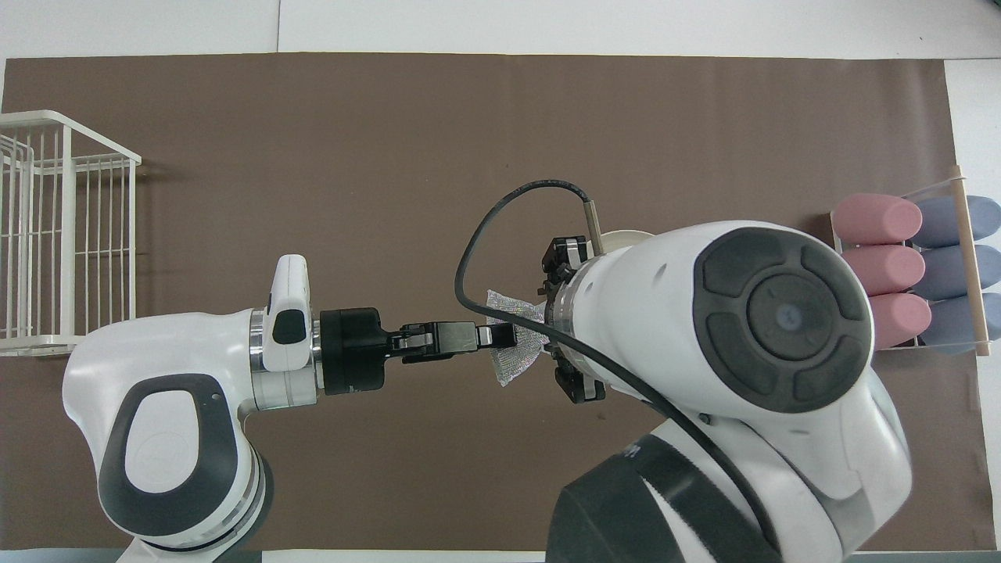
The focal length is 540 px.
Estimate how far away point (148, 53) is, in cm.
91.3
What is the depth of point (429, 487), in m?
0.818
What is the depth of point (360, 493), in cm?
81.5
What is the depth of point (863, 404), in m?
0.210
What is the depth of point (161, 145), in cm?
88.3
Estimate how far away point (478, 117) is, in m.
0.888
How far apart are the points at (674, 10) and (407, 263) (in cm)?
62.4
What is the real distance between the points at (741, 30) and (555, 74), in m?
0.329
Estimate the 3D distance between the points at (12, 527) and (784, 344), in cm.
109.8
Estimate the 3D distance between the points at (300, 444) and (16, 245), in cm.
47.4
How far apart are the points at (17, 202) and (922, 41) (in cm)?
142.1
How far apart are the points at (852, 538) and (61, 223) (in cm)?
88.4
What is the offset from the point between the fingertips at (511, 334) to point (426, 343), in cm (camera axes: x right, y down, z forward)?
-7.2, 0.0, -7.9
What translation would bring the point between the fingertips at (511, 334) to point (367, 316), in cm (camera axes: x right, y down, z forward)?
-12.5, -2.1, -5.8
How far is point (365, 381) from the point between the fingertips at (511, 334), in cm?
14.5
